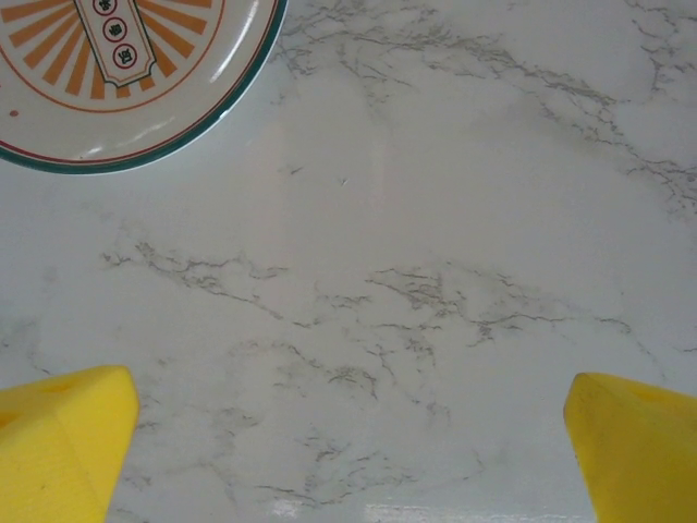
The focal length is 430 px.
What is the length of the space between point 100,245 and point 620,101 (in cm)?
27.3

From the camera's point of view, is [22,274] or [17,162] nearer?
[17,162]

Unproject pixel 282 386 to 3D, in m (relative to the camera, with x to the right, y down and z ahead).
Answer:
(-0.033, 0.065, 0.219)

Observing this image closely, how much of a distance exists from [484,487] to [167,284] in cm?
19.3

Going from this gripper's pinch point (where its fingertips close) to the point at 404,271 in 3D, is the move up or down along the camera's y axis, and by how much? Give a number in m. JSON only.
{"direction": "up", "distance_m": 0.024}

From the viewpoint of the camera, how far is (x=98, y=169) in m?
0.200

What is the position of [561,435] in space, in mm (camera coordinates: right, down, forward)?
(108, 88, 212)

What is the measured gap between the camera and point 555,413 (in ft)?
0.697

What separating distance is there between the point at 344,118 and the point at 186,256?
0.353ft

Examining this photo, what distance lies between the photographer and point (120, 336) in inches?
8.79

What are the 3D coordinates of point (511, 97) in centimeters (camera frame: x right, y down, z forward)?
(8.1, -8.0, 21.0)

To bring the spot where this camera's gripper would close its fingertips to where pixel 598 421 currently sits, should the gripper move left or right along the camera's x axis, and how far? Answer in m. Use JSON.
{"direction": "right", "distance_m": 0.049}

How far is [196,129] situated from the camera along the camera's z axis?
0.636 feet

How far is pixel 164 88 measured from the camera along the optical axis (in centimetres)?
21.6

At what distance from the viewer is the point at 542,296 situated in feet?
0.693

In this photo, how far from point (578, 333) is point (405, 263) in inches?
3.66

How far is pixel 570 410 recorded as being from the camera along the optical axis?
94 millimetres

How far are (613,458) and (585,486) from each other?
0.169 metres

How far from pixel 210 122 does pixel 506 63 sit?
146 mm

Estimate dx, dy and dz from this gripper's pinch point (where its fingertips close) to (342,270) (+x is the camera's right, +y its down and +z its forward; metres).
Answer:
(-0.003, -0.024, 0.121)

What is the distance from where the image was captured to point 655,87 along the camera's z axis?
0.676 ft

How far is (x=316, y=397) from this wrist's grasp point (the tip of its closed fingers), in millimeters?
131

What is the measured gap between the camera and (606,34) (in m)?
0.207
